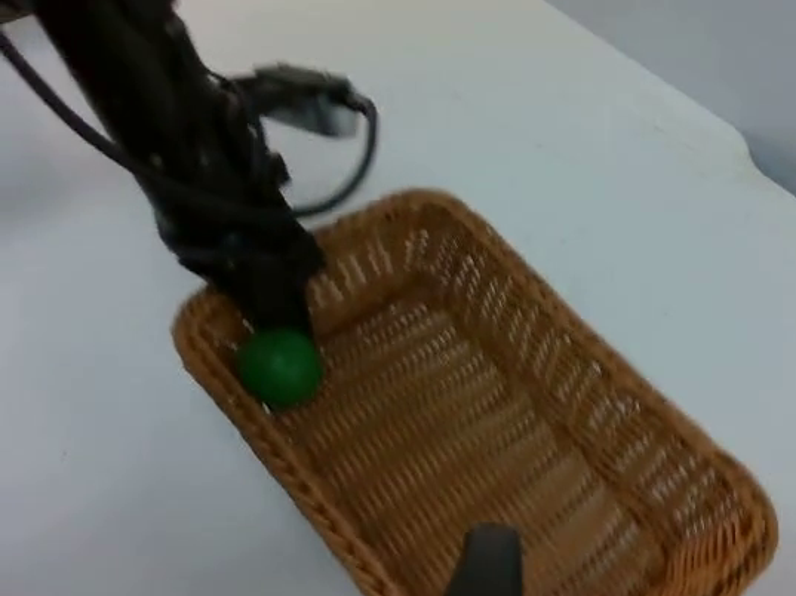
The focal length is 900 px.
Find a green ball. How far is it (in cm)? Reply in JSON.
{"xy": [277, 363], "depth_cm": 50.2}
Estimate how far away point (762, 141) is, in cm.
78.6
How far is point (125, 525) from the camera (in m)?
0.508
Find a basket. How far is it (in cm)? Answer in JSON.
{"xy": [472, 404], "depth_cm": 56.8}
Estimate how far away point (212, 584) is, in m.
0.491
